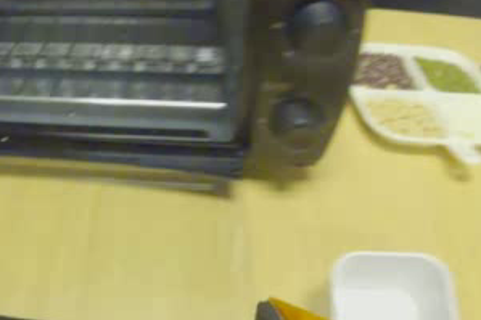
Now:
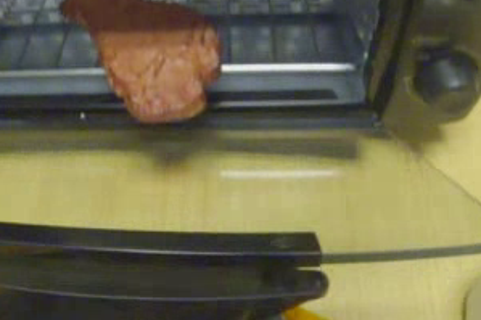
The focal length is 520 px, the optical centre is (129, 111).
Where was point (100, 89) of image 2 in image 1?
[22, 119]
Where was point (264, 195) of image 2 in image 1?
[144, 221]
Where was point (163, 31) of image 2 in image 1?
[79, 79]
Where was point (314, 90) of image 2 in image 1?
[189, 131]
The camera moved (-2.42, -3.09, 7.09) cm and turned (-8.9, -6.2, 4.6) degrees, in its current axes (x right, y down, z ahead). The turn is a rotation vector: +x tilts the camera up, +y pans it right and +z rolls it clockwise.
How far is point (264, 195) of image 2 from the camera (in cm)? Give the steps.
Match in image 1: (144, 221)
Lens distortion: too large to triangulate
Depth by eye ≈ 27.3 cm
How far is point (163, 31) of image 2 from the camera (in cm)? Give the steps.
Match in image 1: (79, 79)
Lens distortion: too large to triangulate
Depth by eye ≈ 27.4 cm
